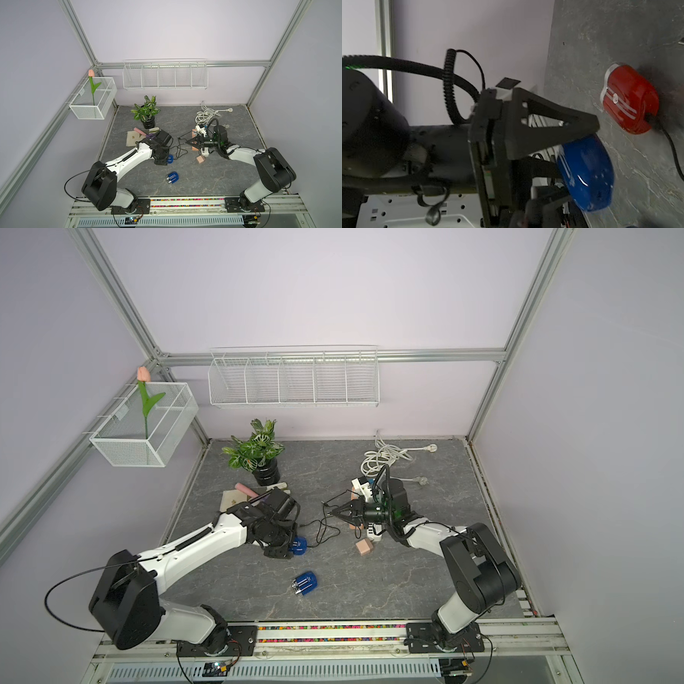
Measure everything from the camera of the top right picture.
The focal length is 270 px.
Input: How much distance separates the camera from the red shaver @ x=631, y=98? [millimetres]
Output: It's roughly 269 millimetres from the lens.
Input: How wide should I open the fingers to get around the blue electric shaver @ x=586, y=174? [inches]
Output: About 1.5 inches, judging by the image.
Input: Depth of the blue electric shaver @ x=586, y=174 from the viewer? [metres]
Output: It's roughly 0.203 metres from the lens.
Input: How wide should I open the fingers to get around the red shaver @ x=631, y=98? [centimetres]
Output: 6.2 centimetres, roughly.
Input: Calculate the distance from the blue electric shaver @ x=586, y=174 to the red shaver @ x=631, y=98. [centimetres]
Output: About 9.9 centimetres.
